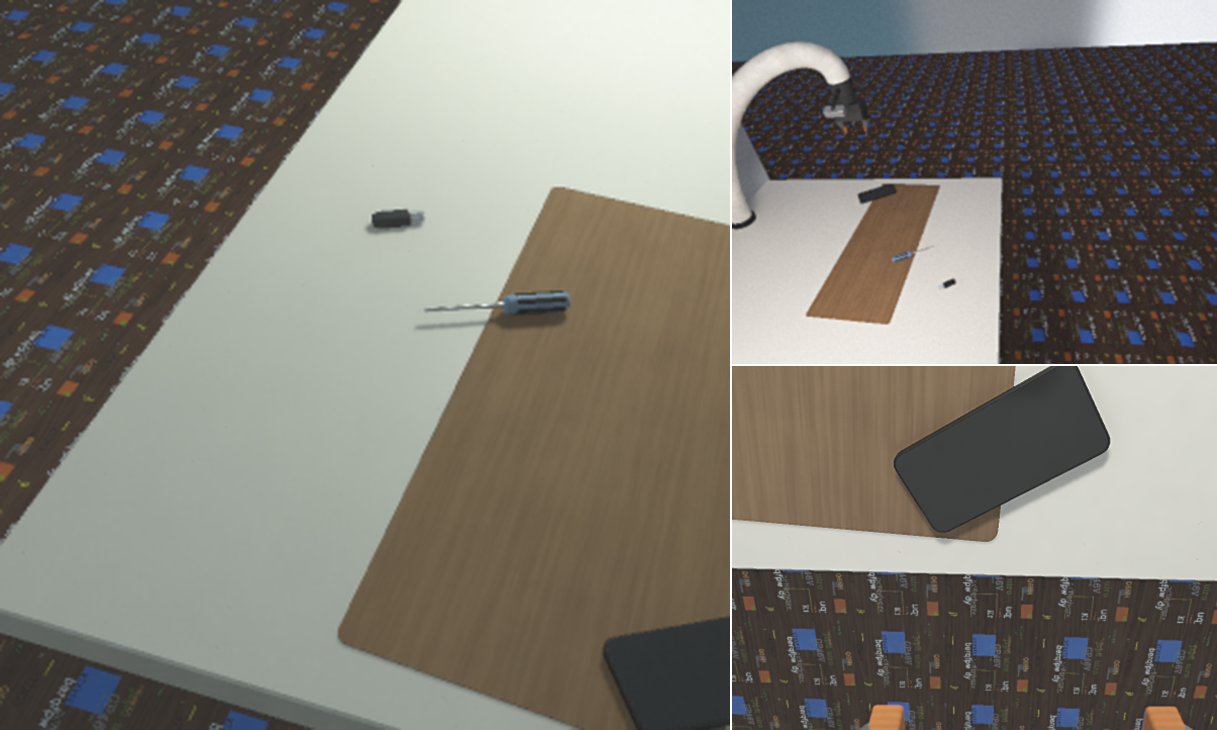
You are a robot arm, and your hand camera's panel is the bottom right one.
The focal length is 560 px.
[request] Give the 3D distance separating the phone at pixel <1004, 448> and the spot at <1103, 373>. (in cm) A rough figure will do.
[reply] ~8 centimetres.
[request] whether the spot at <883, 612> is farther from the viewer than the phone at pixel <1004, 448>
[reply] Yep.
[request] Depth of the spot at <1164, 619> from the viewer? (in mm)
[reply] ~1226 millimetres.
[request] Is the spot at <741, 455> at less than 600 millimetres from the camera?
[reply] Yep.
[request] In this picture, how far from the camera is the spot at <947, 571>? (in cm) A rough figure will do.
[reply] ~46 centimetres.
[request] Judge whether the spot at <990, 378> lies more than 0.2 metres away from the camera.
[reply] Yep.
